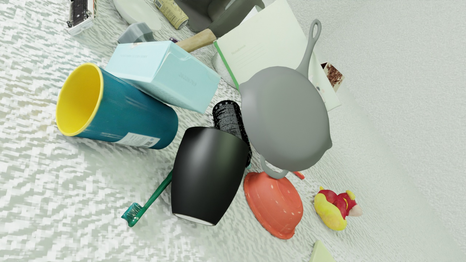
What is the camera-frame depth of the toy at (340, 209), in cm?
74.3
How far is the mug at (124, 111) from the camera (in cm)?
38.5
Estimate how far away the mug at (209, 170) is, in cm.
41.5
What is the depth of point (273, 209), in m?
0.547
